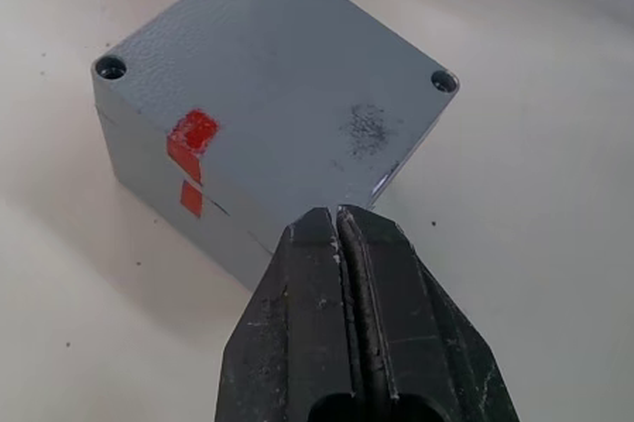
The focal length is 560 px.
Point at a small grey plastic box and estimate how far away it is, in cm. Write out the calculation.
Pixel: (253, 148)
Endpoints: (154, 18), (373, 201)
Size in the image = sqrt((373 - 154)**2 + (201 - 18)**2) = 285 px
Real size ~ 7.7 cm
Distance from the camera = focal length * real size / size in the image = 560 * 7.7 / 285 = 15.1 cm
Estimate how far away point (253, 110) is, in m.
0.144
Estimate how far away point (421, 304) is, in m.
0.068
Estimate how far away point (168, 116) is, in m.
0.139
